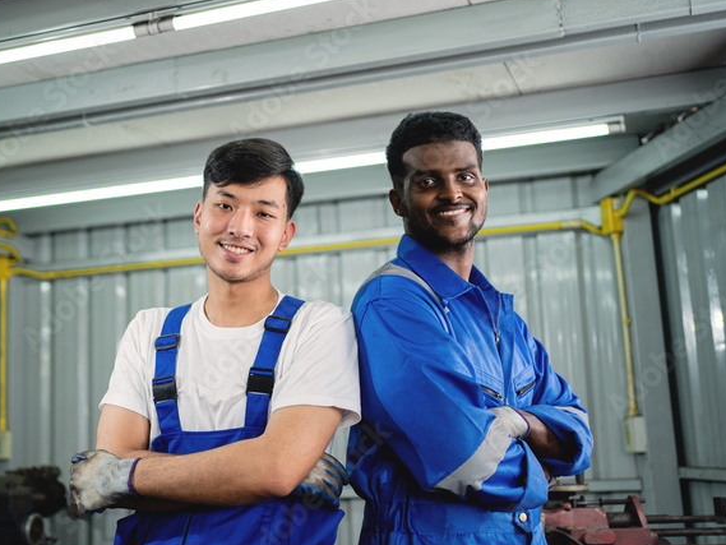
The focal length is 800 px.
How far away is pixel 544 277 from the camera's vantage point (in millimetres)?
6010

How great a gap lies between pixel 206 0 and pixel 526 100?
2485 millimetres

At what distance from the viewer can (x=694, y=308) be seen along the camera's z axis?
540 centimetres

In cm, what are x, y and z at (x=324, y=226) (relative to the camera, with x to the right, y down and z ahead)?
(-31, -37, 650)

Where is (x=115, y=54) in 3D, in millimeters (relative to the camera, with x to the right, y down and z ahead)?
(-1333, -1177, 4323)

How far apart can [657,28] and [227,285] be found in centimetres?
283

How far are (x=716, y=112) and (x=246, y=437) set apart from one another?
3946 millimetres

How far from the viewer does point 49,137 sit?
18.3ft

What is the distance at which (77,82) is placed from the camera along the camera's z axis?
4.53 m

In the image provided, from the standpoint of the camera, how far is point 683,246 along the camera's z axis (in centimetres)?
550

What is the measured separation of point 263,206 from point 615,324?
436cm

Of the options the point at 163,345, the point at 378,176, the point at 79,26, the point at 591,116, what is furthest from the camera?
the point at 378,176

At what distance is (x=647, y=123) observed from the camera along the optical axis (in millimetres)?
5462

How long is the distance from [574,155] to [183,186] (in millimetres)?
2832

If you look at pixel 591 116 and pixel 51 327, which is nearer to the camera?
pixel 591 116

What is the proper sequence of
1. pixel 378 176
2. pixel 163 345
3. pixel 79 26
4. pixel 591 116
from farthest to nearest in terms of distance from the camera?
pixel 378 176 > pixel 591 116 > pixel 79 26 > pixel 163 345

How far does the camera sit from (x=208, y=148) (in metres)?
5.66

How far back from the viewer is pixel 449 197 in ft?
7.80

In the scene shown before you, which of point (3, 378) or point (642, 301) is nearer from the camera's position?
point (642, 301)

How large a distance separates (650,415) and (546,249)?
1391 millimetres

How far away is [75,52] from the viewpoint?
169 inches

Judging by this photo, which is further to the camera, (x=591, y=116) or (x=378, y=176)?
(x=378, y=176)

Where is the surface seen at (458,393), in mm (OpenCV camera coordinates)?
(236, 298, 1982)
